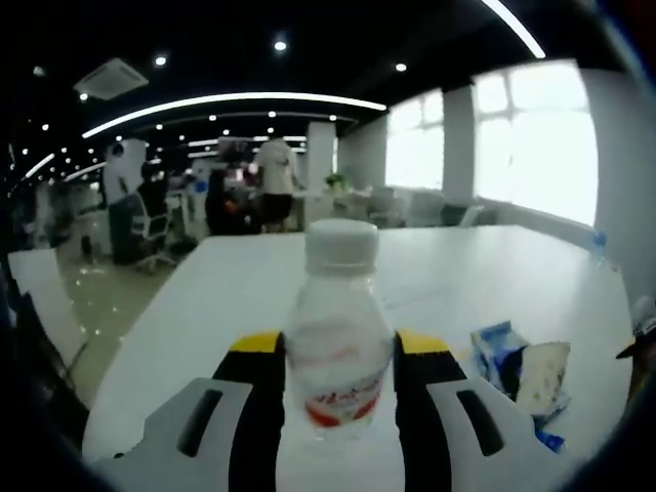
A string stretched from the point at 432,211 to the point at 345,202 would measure 1.30 metres.
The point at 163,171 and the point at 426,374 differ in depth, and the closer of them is the point at 426,374.
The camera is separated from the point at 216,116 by 3.87 metres.
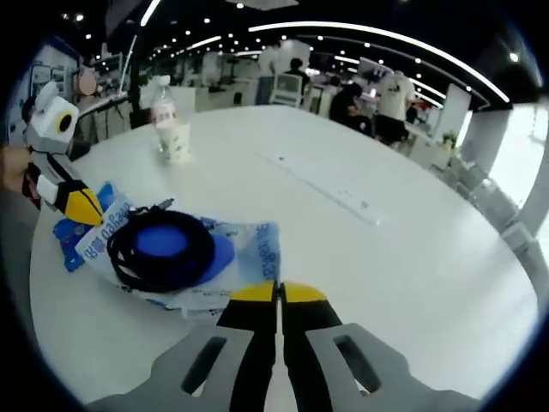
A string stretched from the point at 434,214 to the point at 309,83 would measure 3.06 metres.
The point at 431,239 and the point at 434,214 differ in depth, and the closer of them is the point at 431,239.
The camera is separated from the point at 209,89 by 4.45 metres.
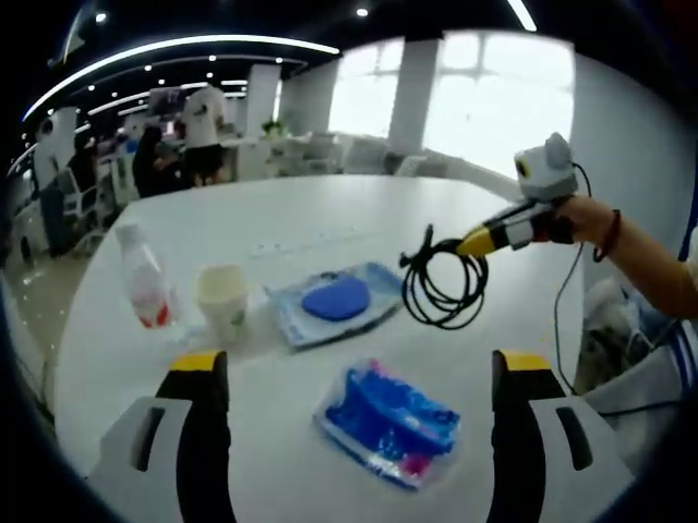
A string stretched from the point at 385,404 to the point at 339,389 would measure 0.05 metres.
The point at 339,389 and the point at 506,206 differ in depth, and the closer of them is the point at 339,389.
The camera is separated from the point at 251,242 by 0.46 metres.
